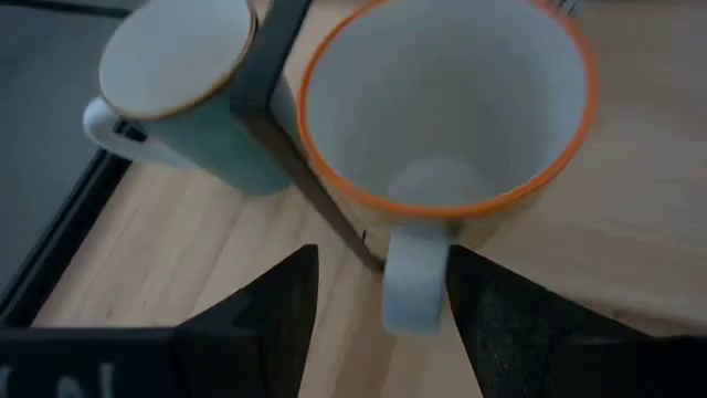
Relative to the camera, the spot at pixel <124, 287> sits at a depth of 27.4 centimetres.
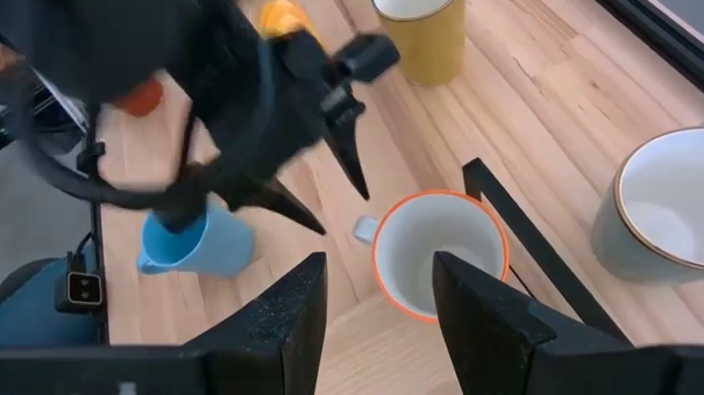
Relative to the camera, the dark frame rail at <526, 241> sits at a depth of 19.9 centimetres.
